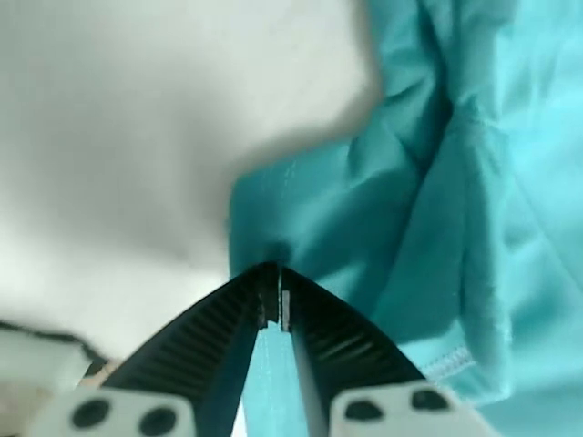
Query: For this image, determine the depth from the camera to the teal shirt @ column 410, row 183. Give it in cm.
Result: Close to 11.0 cm.
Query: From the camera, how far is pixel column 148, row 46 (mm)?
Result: About 97 mm.
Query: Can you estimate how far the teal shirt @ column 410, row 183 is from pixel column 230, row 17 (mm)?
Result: Just about 61 mm.
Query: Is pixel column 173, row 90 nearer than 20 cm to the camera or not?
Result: yes
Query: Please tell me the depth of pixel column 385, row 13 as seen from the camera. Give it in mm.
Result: Roughly 94 mm.
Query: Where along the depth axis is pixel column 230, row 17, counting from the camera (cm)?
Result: Close to 9.5 cm.
